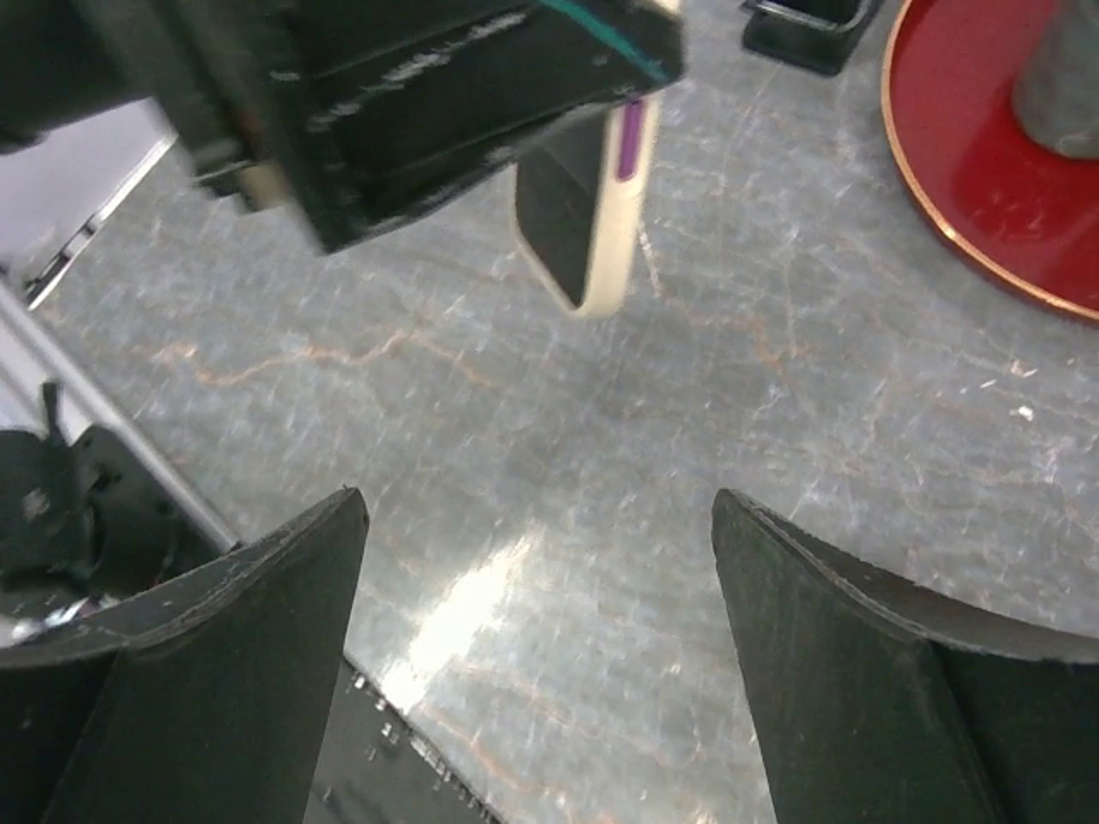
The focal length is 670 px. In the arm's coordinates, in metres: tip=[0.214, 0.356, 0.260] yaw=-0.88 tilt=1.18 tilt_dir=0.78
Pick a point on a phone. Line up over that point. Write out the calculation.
Phone: at (581, 181)
Spot straight below the gripper: (634, 578)
Gap right in the picture ≈ 0.011 m (as if seen from straight overhead; perspective puts the point's pixel left of the landing spot)
Gap up in the picture ≈ 0.084 m
Picture right, in the arm's axes = (cos(yaw), sin(yaw)) = (cos(-0.88), sin(-0.88)) = (0.637, -0.771)
Picture up, in the arm's axes = (-sin(yaw), cos(yaw)) = (0.771, 0.637)
Move = gap right × picture right + gap up × picture up = 0.011 × (0.637, -0.771) + 0.084 × (0.771, 0.637) = (0.072, 0.045) m
New position = tip + move = (0.214, 0.356) + (0.072, 0.045) = (0.286, 0.401) m
Distance to move = √(0.072² + 0.045²) = 0.085 m
Lined up to begin with (within 0.02 m)? 0.085 ≥ 0.02, so no
